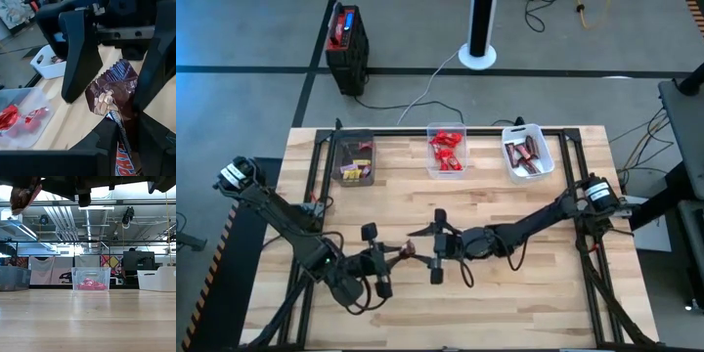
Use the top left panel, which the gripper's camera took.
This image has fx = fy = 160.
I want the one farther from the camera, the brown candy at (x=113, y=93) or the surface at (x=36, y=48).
the surface at (x=36, y=48)
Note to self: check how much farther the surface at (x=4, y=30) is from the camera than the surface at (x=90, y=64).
approximately 5480 millimeters
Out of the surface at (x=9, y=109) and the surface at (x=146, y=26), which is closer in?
the surface at (x=146, y=26)
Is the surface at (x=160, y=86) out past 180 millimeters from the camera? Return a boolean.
false
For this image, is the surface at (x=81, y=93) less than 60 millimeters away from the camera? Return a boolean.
false
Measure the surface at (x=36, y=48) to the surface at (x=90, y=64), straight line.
approximately 4253 millimeters
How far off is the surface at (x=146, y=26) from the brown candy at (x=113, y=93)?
approximately 81 millimeters
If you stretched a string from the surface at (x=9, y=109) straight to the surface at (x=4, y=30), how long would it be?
approximately 5985 millimeters
